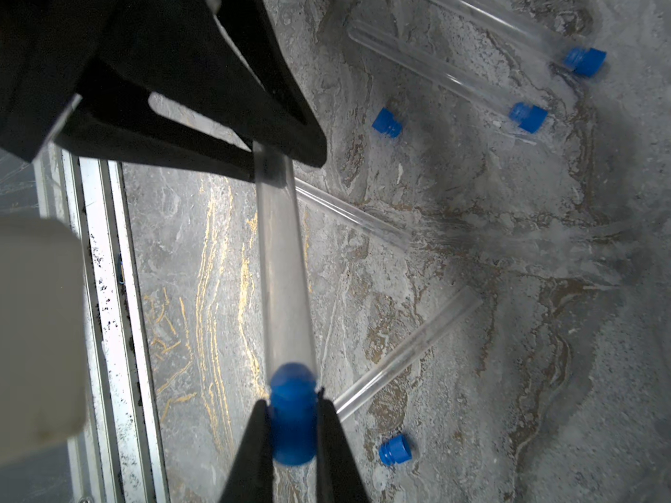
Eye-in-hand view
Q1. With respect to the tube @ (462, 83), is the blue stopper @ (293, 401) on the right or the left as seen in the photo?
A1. Left.

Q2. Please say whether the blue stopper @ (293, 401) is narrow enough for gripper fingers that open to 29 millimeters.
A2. Yes.

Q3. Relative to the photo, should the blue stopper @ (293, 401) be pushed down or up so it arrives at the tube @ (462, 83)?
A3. Up.

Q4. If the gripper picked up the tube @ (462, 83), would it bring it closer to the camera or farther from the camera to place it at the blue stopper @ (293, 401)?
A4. Closer.

